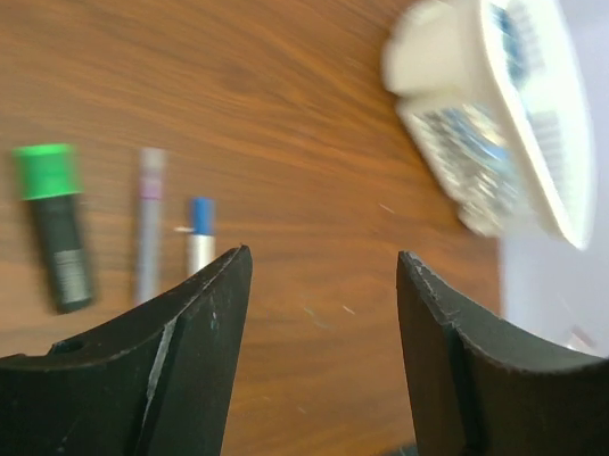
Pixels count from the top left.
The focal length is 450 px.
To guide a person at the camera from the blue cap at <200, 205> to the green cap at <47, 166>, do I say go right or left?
left
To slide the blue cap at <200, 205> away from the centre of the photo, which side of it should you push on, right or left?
right
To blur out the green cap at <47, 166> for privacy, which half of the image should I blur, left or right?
left
